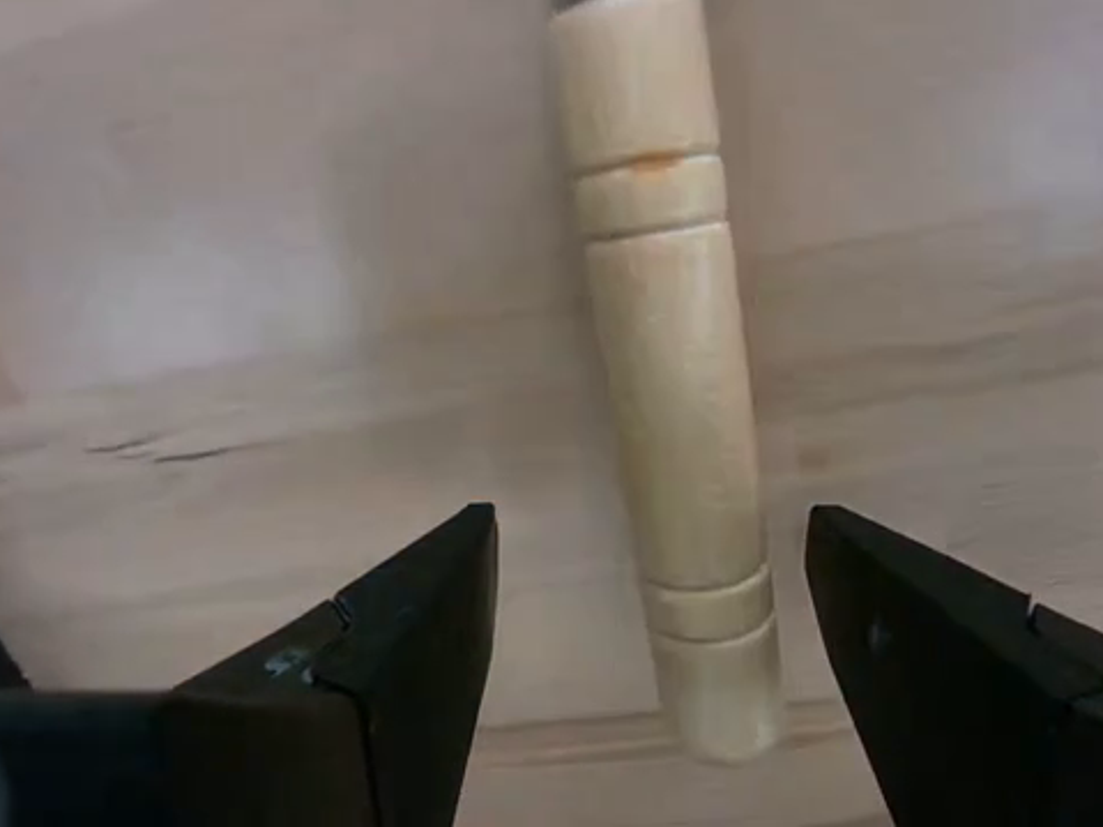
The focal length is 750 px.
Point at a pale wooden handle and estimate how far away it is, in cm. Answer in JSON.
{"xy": [627, 40], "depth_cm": 8.8}
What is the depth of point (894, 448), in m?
0.125
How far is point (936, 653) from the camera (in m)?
0.073
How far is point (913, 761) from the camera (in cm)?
7.7
